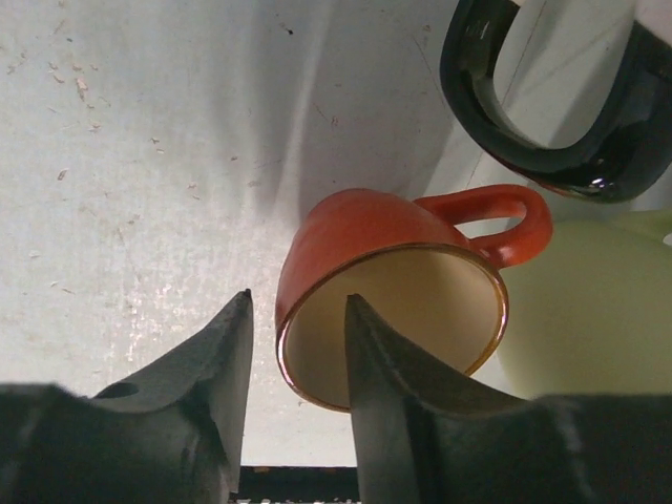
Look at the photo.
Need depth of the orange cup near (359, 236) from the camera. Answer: about 0.12 metres
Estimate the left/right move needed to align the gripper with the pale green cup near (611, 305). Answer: right by 0.10 metres
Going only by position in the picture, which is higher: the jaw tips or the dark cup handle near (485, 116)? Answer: the dark cup handle near (485, 116)
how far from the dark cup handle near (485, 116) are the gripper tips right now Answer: about 0.08 metres
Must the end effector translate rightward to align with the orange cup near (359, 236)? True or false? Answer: true
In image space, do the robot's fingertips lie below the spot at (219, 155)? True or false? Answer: true
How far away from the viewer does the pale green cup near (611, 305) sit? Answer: about 0.14 metres
